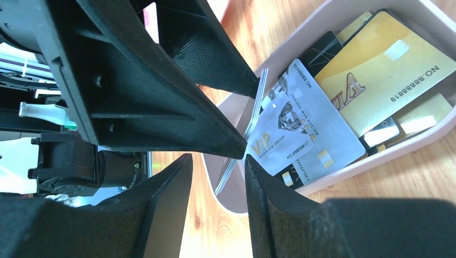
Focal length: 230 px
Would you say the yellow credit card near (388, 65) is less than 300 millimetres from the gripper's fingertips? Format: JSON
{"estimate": true}
